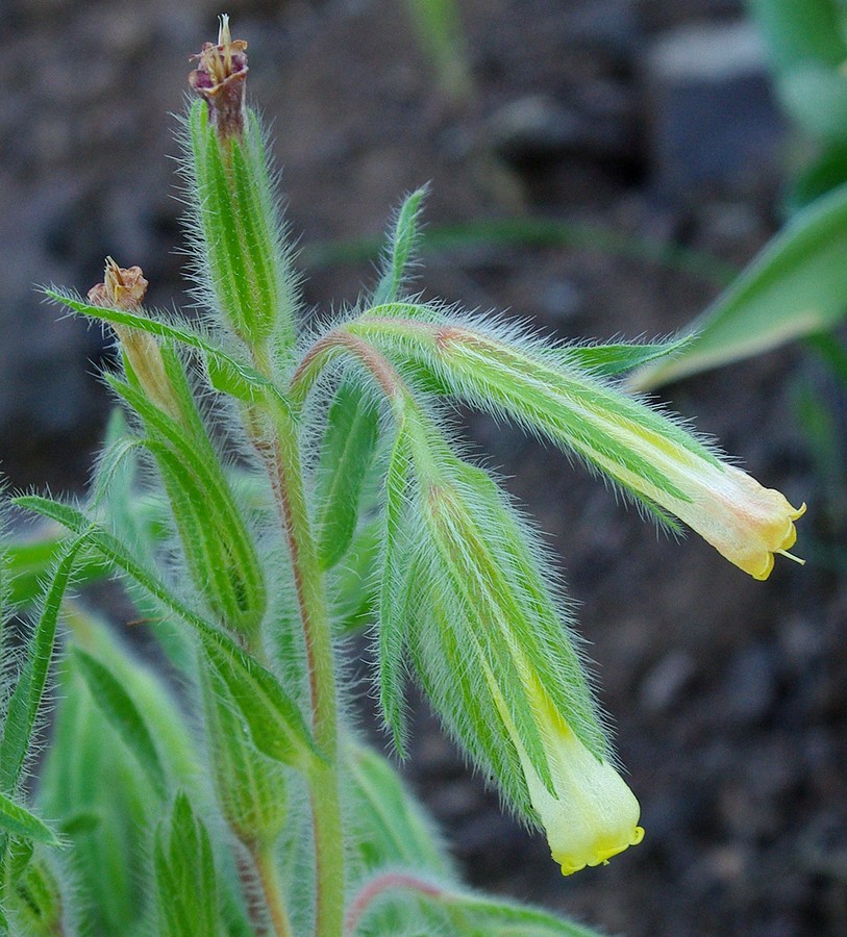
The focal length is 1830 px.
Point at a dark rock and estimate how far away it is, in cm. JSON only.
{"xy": [710, 108], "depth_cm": 26.0}
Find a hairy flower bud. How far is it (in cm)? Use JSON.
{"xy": [509, 666], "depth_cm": 10.2}
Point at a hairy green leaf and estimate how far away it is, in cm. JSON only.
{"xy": [394, 588], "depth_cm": 10.3}
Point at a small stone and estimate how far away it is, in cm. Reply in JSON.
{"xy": [750, 684], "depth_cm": 19.2}
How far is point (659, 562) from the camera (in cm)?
20.8
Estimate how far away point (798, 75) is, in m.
0.192
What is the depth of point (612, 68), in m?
0.273
